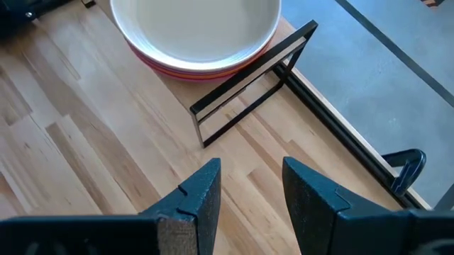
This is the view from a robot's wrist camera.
Prompt: What's the fingertip-to-target distance if the target is the matte cream plate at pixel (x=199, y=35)? A rough figure will do. Write numbers in words.
Response: Two hundred twenty-one millimetres.

